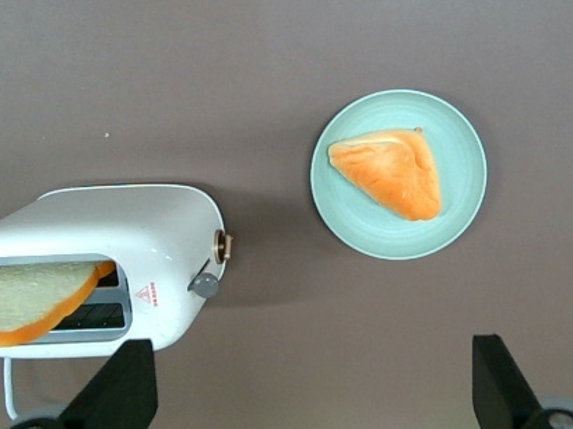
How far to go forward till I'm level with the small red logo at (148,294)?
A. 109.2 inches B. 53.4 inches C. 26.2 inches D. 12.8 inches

D.

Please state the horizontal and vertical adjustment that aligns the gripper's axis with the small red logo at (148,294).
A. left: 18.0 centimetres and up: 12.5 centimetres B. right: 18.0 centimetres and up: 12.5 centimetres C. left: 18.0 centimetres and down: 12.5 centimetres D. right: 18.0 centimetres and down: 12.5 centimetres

C.

